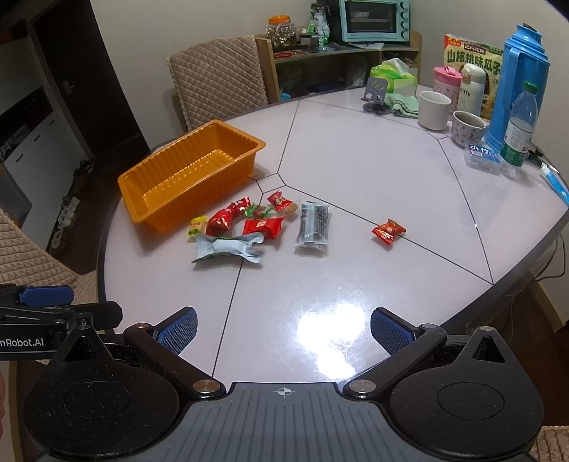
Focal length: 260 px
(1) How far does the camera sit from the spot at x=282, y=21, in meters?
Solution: 1.005
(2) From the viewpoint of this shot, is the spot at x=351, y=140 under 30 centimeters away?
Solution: No.
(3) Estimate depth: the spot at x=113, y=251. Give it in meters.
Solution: 0.458
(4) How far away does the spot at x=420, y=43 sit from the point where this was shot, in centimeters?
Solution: 103.8
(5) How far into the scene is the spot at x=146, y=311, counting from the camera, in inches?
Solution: 14.3
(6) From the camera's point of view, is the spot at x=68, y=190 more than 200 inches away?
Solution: No.
